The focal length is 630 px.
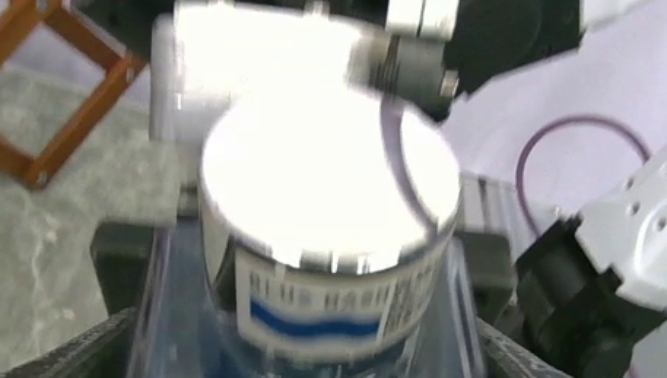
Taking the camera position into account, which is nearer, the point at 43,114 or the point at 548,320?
the point at 548,320

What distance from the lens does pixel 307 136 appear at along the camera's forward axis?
86 millimetres

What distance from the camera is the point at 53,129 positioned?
21.94 inches

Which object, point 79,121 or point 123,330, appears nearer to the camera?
point 123,330

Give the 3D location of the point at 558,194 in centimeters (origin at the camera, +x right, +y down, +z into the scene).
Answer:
(25.4, 0.8, 71.6)

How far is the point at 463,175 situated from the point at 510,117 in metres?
0.080

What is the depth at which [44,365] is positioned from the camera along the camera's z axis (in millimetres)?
103

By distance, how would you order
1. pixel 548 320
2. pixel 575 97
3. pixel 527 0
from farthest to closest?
pixel 575 97
pixel 548 320
pixel 527 0

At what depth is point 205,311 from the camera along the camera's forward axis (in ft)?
0.345

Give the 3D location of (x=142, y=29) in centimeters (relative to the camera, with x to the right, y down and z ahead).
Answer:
(-6.1, -5.1, 20.7)

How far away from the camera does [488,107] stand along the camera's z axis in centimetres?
66.3

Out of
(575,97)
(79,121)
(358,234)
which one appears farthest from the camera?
(575,97)

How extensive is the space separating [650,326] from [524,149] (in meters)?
0.341

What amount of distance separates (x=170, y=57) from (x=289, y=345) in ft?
0.202

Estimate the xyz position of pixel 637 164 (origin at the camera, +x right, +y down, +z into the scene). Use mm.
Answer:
(326, -26, 683)

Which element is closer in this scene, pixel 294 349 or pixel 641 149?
pixel 294 349

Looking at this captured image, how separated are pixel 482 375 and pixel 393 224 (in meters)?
0.045

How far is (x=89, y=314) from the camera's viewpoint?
1.370 ft

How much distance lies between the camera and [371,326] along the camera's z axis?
0.272 feet

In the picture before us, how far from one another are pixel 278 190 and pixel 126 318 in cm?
7.1

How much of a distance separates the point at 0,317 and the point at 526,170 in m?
0.535

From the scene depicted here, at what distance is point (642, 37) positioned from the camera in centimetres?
60.5

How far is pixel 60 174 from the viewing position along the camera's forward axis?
514 mm
